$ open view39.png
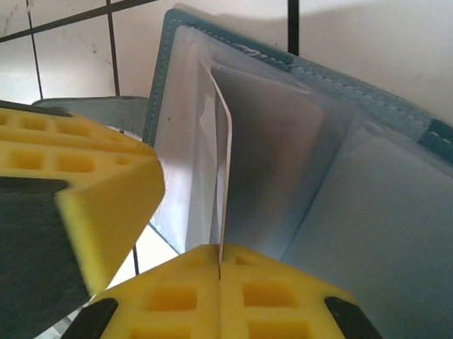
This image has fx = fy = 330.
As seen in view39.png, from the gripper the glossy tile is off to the left.
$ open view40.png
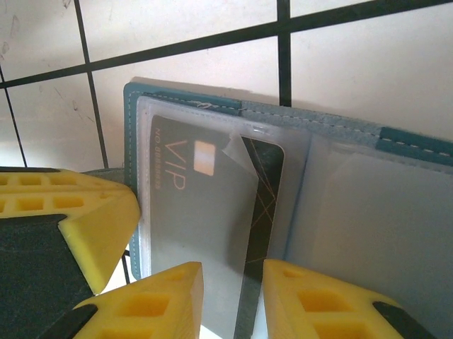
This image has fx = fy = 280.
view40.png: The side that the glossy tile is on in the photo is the left.
